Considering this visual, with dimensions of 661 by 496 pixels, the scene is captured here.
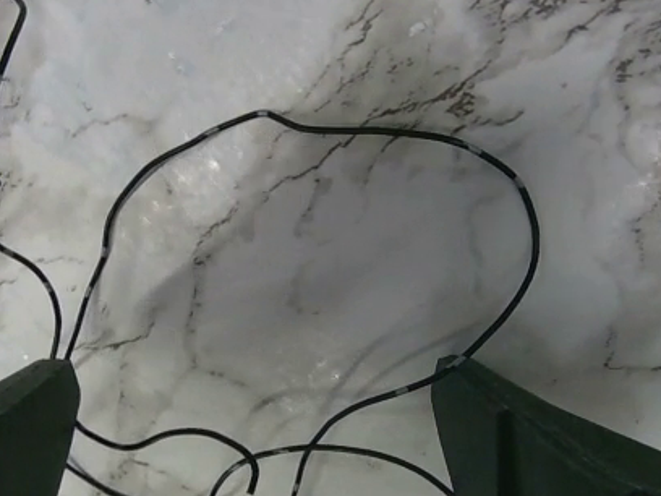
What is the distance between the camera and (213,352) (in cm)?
16.4

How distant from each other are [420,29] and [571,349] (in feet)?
0.252

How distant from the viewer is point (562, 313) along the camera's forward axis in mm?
144

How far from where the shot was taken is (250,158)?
147mm

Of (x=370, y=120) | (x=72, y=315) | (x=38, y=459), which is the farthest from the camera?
(x=72, y=315)

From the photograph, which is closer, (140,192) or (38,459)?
(38,459)

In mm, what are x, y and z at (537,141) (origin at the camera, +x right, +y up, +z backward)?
(42, 21, -135)

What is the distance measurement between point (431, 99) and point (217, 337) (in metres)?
0.078

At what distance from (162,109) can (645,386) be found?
12.6 centimetres

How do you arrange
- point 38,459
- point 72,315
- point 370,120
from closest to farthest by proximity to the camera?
point 38,459
point 370,120
point 72,315

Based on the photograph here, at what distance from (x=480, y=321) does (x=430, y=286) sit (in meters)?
0.014

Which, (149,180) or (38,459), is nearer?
(38,459)

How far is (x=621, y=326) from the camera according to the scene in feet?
0.467

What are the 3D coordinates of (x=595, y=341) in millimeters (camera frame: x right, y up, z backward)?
(58, -21, -144)

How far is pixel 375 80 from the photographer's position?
0.137 meters

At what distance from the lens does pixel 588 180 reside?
0.443 feet

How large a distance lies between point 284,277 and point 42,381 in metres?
0.060

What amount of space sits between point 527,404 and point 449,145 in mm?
56

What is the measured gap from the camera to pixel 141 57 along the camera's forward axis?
0.145 metres

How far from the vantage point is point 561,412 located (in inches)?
4.18

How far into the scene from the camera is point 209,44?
0.463 feet

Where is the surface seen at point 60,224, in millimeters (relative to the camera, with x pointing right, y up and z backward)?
(-70, 6, -162)

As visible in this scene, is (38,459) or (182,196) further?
(182,196)
